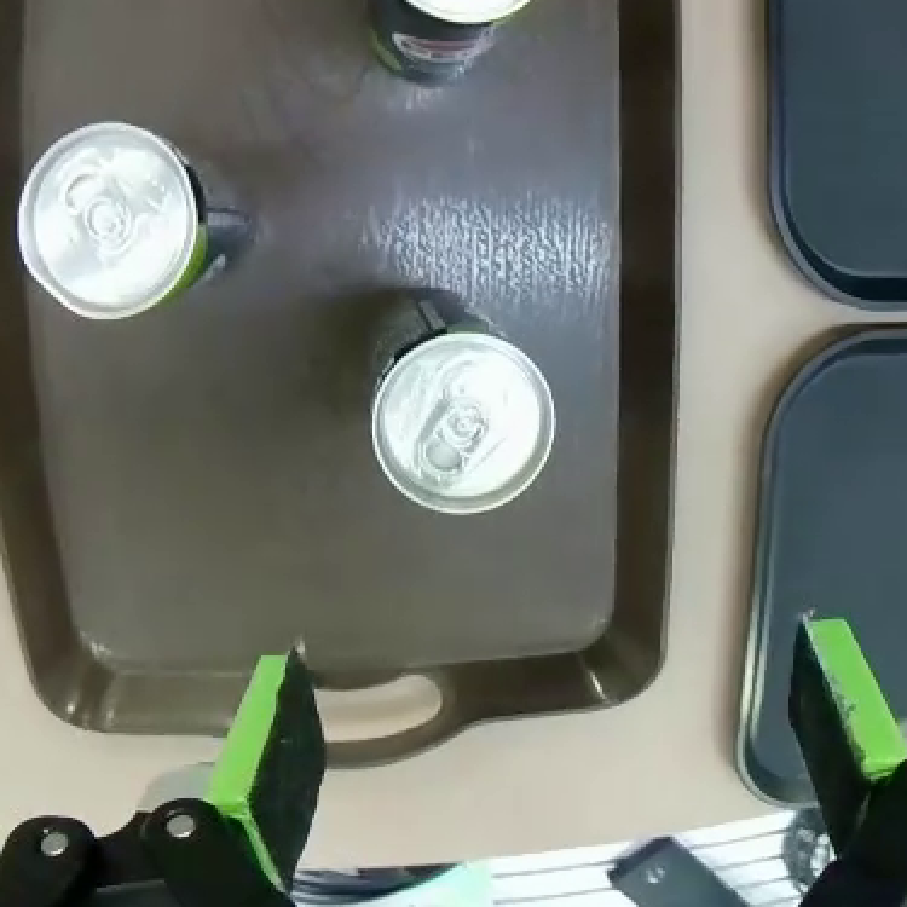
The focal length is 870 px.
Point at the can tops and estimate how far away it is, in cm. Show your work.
Position in the image: (460, 419)
Opposite edges: (371, 423), (555, 423)
Apparent size = 555 - 371 = 184 px
True size ≈ 5.2 cm
Depth = focal length * true size / apparent size = 870 * 5.2 / 184 = 24.6 cm
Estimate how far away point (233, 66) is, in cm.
31.1
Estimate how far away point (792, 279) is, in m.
0.381
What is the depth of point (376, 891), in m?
0.556
